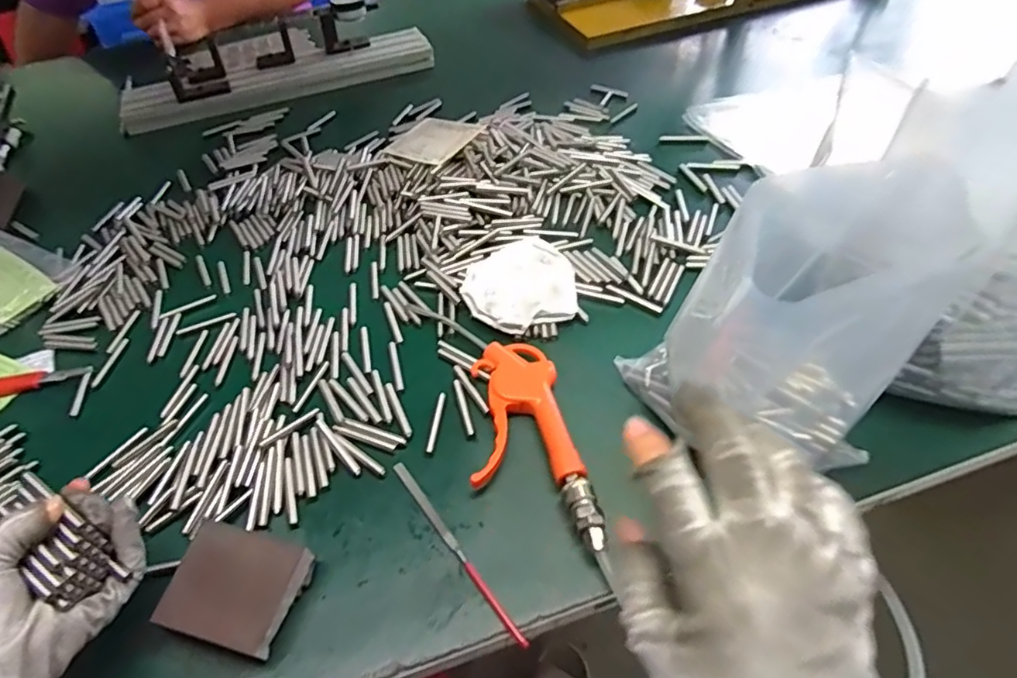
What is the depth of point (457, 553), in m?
0.403
